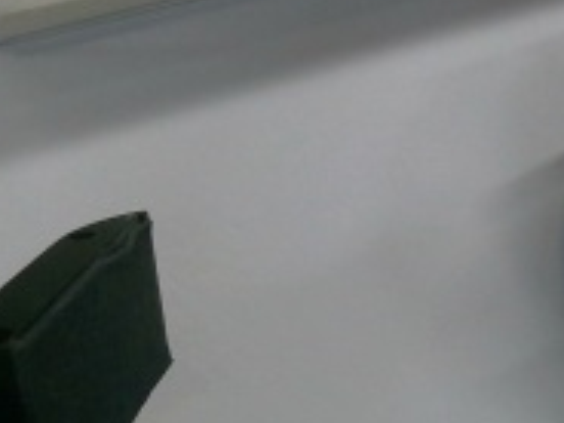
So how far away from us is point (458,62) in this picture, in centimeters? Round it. The range from the camera to point (458,62) is 26 cm.
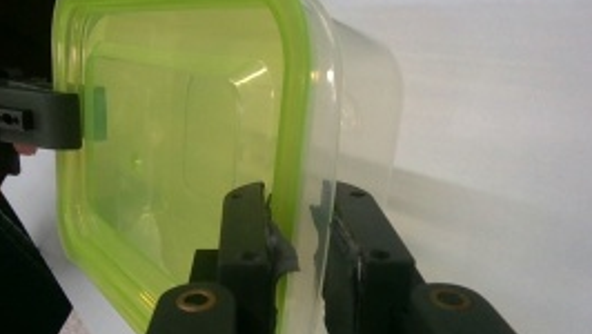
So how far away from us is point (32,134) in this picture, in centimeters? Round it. The range from the camera to point (32,134) is 20 cm.
